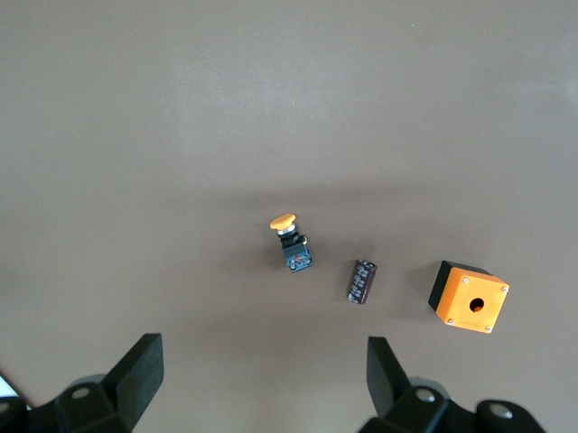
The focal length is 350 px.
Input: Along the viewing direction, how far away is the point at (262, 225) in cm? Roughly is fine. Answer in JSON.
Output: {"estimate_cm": 52}
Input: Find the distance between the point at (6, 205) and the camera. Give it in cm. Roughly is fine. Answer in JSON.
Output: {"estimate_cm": 51}
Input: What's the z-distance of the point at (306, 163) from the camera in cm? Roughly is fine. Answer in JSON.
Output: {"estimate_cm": 50}
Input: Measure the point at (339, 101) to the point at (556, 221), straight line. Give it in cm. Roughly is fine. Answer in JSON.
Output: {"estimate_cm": 38}
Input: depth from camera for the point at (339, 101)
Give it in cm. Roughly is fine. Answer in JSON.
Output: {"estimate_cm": 48}
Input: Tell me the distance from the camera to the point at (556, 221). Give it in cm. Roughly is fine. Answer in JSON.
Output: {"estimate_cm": 53}
